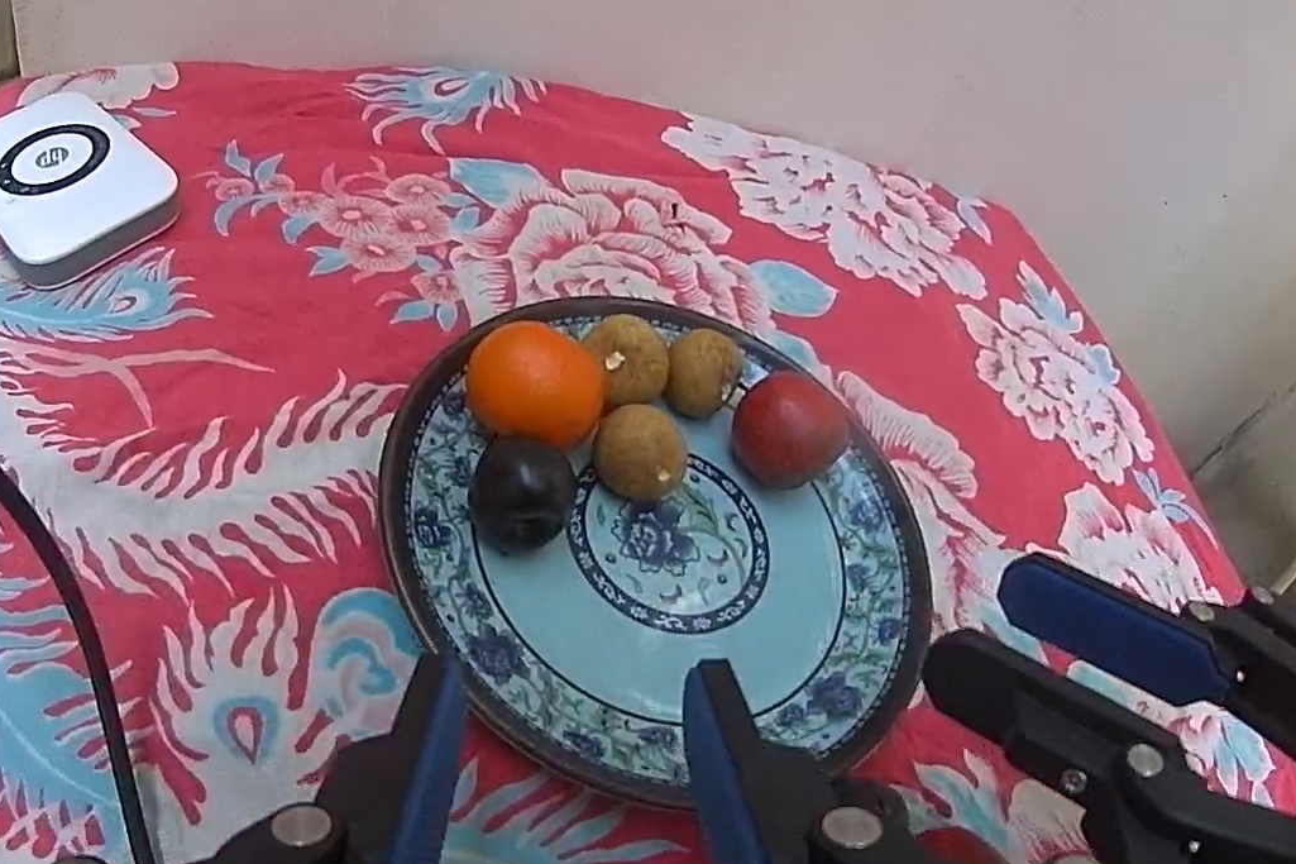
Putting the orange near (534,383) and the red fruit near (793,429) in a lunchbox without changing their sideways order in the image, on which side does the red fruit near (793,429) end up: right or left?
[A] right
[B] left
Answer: A
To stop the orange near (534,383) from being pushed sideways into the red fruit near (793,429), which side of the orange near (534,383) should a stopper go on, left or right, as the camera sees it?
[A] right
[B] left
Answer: A
